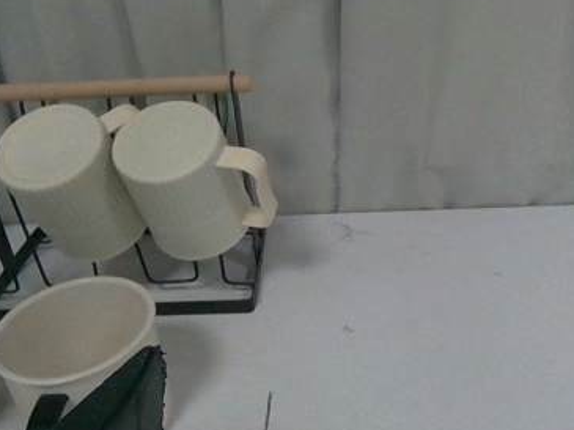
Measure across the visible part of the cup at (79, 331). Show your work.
Actual size ≈ 9.6 cm
Edge pixels: (7, 384), (142, 286)
Size in the image = √((142 − 7)² + (384 − 286)²) = 167 px
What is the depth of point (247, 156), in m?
0.423
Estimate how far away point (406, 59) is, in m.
0.528
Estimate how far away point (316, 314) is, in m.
0.508
